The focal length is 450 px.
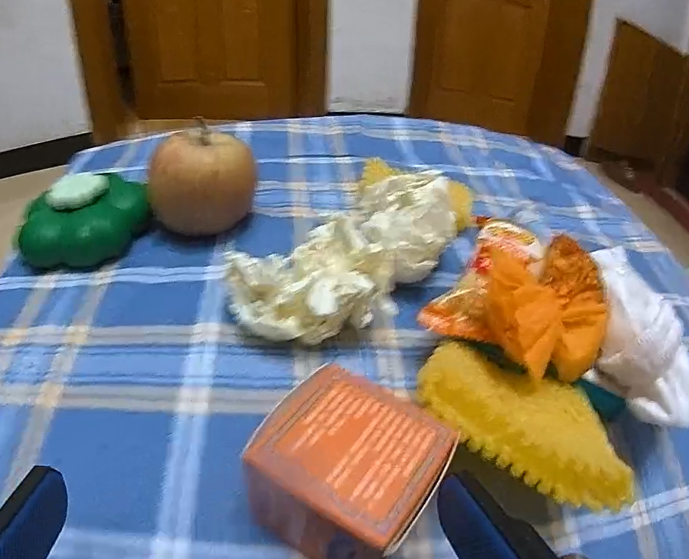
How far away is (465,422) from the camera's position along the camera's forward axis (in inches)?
5.05

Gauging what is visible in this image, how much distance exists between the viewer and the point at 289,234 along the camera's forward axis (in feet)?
0.90

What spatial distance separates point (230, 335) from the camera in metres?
0.20

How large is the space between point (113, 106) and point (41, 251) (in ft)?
5.78

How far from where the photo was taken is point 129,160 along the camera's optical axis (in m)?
0.35

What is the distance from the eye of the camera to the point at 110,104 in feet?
5.19

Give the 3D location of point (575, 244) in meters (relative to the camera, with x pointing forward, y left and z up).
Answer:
(0.185, -0.106, 0.019)

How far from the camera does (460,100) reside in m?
2.14

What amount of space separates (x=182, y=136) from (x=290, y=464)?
8.08 inches

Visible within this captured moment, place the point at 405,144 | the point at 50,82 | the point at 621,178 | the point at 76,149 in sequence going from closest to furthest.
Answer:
the point at 405,144
the point at 50,82
the point at 76,149
the point at 621,178

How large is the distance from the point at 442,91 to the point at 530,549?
230.8 centimetres

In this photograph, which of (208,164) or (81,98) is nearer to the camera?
(208,164)

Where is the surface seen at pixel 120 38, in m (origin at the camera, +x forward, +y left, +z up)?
(1.824, 1.040, 1.273)

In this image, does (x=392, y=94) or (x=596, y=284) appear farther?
(x=392, y=94)

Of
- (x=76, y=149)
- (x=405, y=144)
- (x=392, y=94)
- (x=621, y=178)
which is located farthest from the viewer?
(x=621, y=178)

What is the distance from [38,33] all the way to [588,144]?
2697mm

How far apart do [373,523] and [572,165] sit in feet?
1.58

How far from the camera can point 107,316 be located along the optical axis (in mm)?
202

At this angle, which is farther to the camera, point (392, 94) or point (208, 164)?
point (392, 94)

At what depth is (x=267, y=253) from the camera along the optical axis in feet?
0.83

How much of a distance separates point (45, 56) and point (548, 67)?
92.85 inches

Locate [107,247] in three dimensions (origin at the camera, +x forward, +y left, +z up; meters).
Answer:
(0.231, 0.134, 0.021)

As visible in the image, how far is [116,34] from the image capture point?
181.1 centimetres
